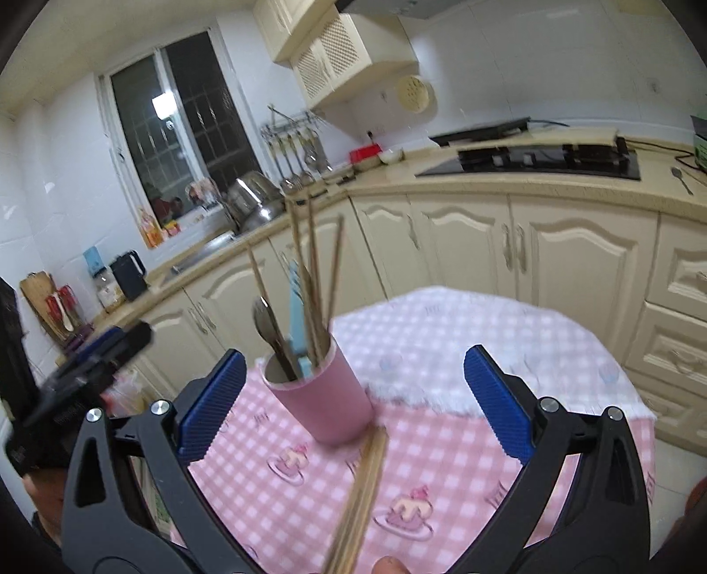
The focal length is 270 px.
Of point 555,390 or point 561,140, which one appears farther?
point 561,140

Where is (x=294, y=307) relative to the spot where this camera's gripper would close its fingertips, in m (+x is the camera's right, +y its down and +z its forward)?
(-0.067, 0.002, 0.153)

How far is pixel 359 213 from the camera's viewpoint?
1.315 m

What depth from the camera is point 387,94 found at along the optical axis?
142.4cm

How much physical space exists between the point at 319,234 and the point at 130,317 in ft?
3.195

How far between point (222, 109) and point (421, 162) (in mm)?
1346

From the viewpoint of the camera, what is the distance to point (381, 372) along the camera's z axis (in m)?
0.339

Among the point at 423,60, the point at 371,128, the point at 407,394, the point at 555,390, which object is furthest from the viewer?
the point at 371,128

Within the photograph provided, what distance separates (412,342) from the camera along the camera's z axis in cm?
36.7

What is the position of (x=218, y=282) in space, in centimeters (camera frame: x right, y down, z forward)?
(-58.6, 4.4, 106.2)

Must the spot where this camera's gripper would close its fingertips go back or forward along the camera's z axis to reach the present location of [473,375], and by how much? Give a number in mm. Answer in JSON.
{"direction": "back", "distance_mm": 26}

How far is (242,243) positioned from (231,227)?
0.545 m

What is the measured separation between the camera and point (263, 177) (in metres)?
1.350

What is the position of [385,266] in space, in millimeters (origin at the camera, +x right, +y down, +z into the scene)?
(151, -28, 1380)

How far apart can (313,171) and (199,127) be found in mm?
864

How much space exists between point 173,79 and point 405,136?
164.2 cm

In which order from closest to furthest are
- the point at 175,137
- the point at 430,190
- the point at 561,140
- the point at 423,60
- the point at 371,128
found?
the point at 561,140 < the point at 430,190 < the point at 423,60 < the point at 175,137 < the point at 371,128

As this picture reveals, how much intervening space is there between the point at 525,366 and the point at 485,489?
0.147 m

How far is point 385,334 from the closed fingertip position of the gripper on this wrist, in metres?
0.283

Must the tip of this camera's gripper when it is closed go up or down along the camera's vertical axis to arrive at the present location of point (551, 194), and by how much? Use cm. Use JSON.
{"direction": "up", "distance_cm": 21.7}

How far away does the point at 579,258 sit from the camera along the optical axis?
50.5 cm

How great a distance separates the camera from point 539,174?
0.551 m

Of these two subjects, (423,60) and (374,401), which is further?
(423,60)

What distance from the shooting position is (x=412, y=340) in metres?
0.371

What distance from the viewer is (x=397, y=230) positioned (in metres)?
1.123

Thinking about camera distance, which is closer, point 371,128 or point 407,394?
point 407,394

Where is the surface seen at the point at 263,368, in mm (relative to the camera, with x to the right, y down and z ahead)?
(-94, 98, 252)
